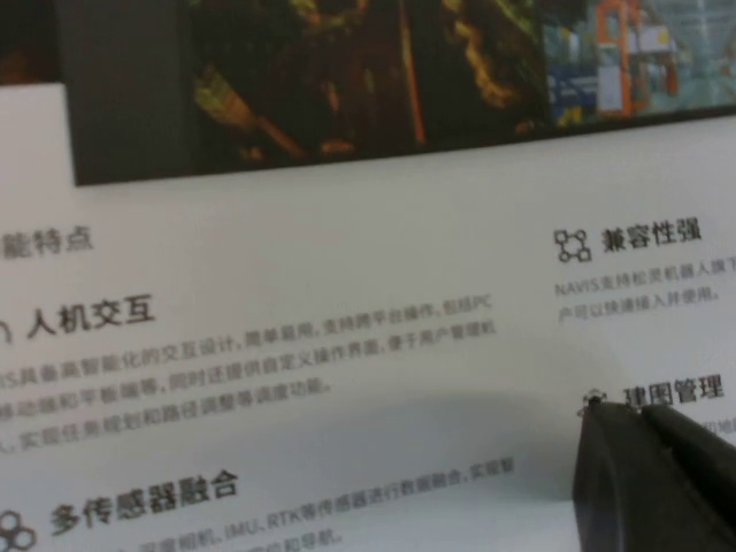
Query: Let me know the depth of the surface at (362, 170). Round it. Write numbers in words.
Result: Five inches.
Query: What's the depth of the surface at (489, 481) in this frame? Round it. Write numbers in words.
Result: Five inches.
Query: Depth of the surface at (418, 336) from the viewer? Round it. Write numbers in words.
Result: Four inches.
